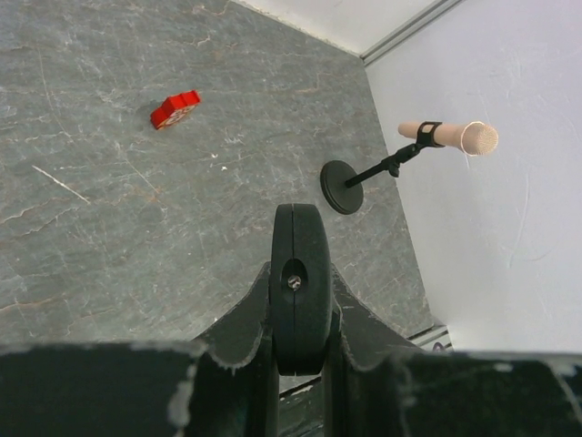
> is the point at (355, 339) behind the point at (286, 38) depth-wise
nope
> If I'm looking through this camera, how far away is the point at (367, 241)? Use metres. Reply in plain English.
Roughly 0.820 metres from the viewpoint.
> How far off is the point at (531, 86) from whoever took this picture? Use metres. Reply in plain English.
I'd say 0.780 metres.
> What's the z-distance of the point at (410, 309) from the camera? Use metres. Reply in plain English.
It's 0.852 metres away.
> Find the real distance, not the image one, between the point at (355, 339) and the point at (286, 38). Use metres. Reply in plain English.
Best guess: 0.859 metres.
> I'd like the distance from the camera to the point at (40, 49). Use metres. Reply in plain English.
The depth is 0.492 metres.
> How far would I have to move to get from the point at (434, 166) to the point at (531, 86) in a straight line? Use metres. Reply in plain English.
It's about 0.258 metres.
